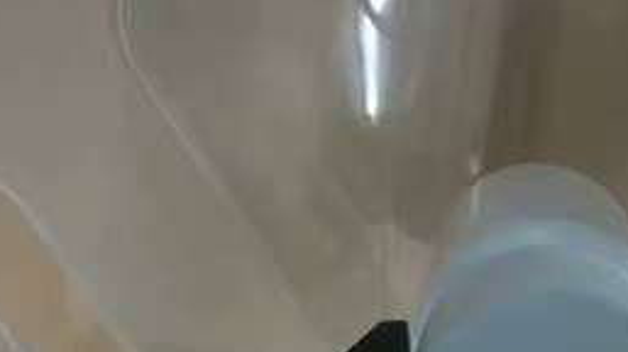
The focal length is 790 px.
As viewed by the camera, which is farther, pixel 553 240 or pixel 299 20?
pixel 299 20

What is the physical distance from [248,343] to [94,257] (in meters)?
0.038

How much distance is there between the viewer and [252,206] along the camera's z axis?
0.178 metres

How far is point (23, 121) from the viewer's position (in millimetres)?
185

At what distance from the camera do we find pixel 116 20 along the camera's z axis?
0.582 feet

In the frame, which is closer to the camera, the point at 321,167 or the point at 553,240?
the point at 553,240

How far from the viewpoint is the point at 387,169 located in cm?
17.0

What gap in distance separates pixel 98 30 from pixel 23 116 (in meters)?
0.025

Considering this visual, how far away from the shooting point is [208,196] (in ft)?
0.589

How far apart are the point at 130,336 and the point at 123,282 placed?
12mm

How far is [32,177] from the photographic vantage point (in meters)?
0.187

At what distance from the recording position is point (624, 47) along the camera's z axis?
15.6cm

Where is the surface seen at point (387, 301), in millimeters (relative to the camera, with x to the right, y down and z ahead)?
(16, 28, 175)

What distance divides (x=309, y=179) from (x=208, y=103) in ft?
0.084

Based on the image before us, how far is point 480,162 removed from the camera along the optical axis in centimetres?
16.6

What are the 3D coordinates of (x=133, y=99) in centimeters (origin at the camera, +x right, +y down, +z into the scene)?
(-3.6, -1.6, 18.0)

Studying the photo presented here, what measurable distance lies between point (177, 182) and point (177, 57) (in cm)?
2.6

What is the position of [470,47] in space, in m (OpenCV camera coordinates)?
(0.032, -0.026, 0.163)

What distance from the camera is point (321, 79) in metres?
0.170

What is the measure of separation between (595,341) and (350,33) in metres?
0.097

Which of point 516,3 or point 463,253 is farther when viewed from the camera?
point 516,3
